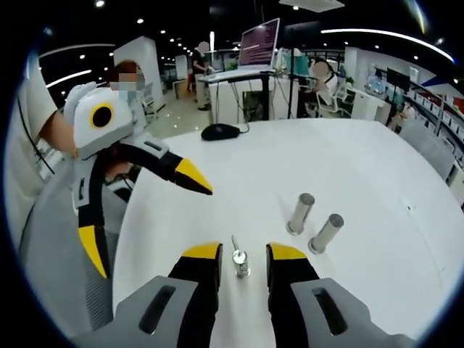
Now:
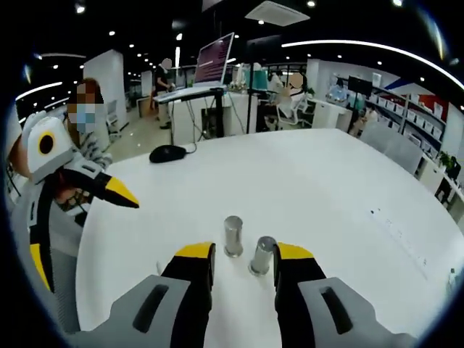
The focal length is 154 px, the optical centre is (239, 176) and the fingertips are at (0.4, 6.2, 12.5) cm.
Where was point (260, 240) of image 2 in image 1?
[331, 217]
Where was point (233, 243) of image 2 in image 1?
[300, 219]
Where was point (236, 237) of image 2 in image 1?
[306, 213]
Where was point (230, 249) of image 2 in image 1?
[292, 226]
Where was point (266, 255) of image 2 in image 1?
[332, 231]
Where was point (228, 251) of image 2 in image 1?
[290, 229]
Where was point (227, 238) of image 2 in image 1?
[295, 213]
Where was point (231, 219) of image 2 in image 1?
[303, 196]
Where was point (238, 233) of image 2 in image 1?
[308, 210]
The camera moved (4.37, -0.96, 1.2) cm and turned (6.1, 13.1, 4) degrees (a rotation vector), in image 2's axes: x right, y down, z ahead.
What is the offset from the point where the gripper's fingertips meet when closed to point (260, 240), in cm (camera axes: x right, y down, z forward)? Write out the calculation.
Same point in image 1: (331, 217)
Lens distortion: too large to triangulate
Depth ≈ 13.9 cm
Right of the camera ≈ 2.1 cm
Down from the camera ≈ 6.1 cm
From the fingertips = (right, down, depth) - fingertips = (2.1, 6.1, 13.9) - (0.4, 6.2, 12.5) = (1.7, -0.1, 1.4) cm
Between the fingers? maybe
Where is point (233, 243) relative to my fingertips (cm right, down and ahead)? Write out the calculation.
Same point in image 1: (300, 219)
Lens distortion: too large to triangulate
Depth ≈ 16.7 cm
Right of the camera ≈ -0.7 cm
Down from the camera ≈ 7.7 cm
From the fingertips = (right, down, depth) - fingertips = (-0.7, 7.7, 16.7) - (0.4, 6.2, 12.5) = (-1.1, 1.5, 4.2) cm
Between the fingers? no
